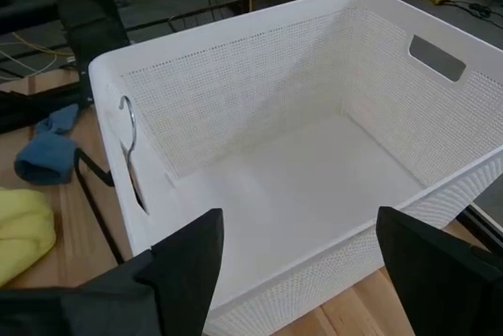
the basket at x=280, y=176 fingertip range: 37 cm
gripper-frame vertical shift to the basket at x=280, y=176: down 13 cm
